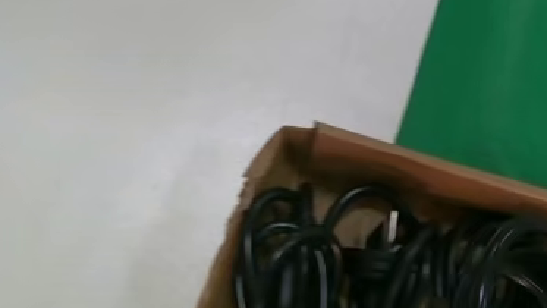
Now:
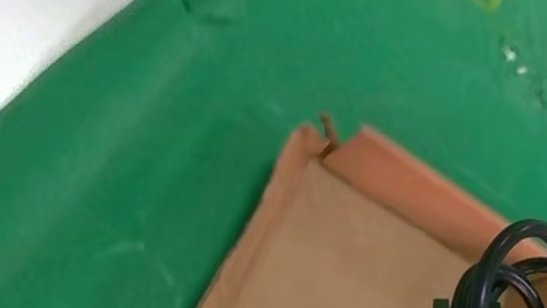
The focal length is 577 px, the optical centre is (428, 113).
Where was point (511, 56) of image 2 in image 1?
out of view
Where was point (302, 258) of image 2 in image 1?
out of view
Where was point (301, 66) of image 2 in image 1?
out of view
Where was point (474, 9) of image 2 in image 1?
out of view
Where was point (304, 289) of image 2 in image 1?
out of view
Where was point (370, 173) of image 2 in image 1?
out of view
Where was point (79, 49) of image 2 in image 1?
out of view
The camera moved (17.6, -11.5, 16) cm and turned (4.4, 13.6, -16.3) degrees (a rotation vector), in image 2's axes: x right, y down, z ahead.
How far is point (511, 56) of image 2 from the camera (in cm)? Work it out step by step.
Same point in image 1: out of view, so can't triangulate
Estimated depth ≈ 51.4 cm
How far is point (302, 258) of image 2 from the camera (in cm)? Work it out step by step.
Same point in image 1: out of view, so can't triangulate
Estimated depth ≈ 34.1 cm
